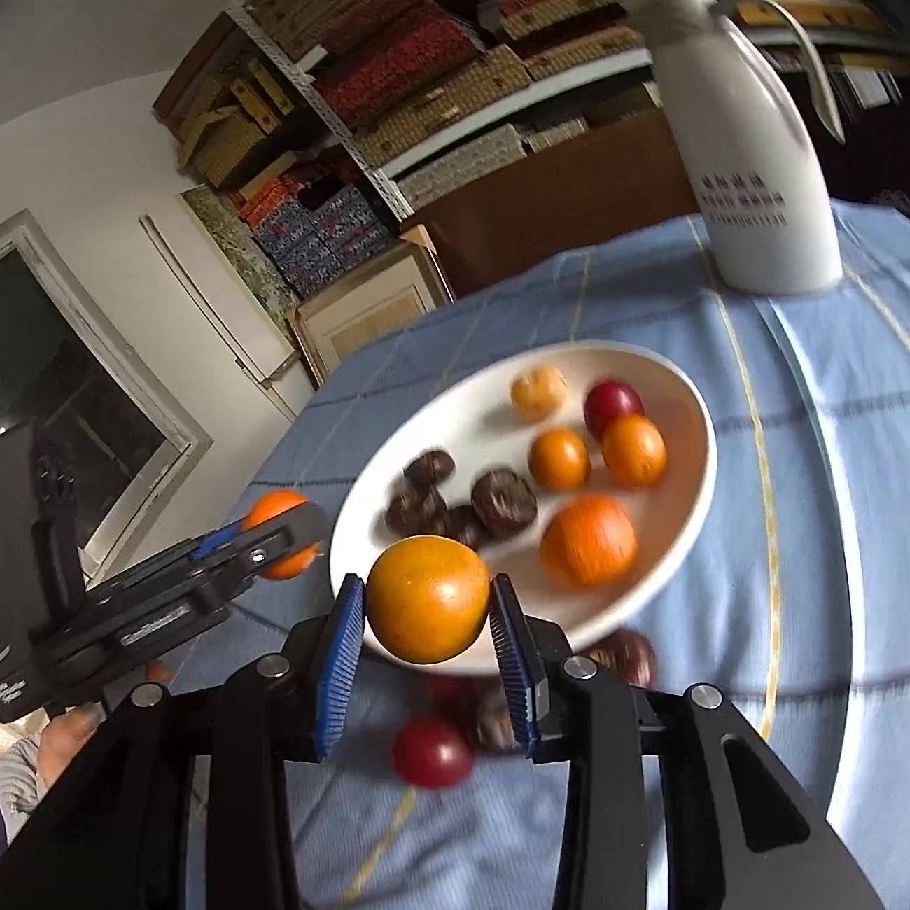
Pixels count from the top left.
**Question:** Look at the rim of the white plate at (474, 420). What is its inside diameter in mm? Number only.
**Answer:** 246

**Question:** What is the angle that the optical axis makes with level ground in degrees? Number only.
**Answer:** 32

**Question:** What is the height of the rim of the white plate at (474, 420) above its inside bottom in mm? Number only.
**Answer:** 32

